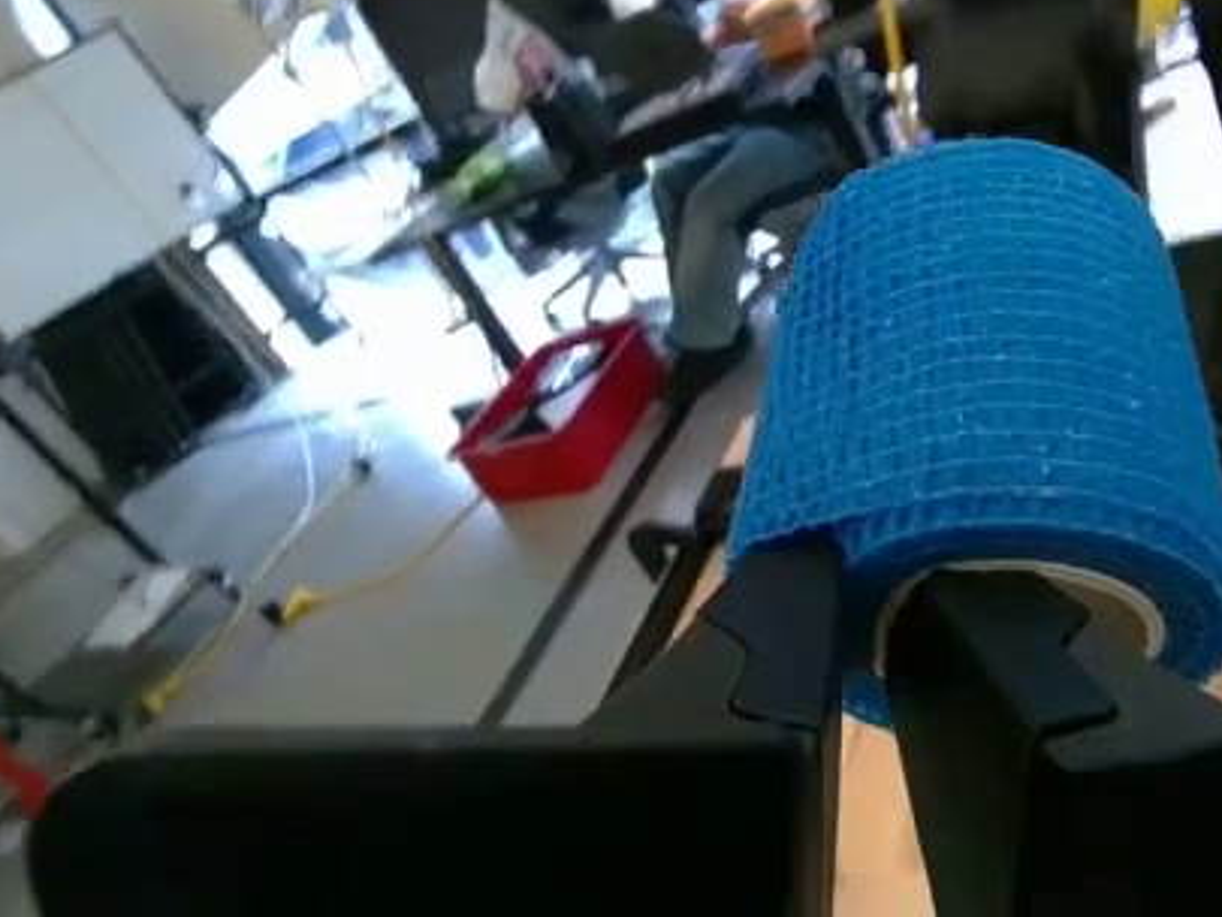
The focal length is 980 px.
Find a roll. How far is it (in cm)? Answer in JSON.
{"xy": [982, 438], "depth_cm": 9.0}
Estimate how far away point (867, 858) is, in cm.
54.1
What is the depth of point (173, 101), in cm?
374.7
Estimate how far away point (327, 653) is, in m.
2.550
